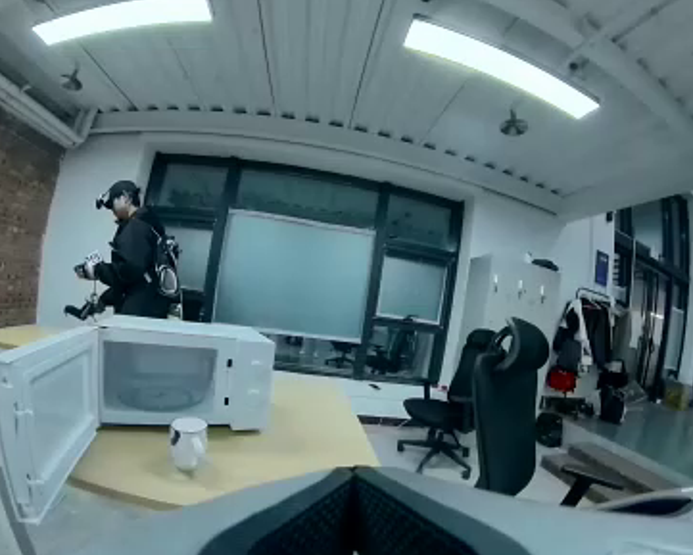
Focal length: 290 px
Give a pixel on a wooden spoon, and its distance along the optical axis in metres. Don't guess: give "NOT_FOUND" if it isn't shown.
NOT_FOUND
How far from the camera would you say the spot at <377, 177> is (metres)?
The camera is 3.2 m from the spot at <377, 177>.
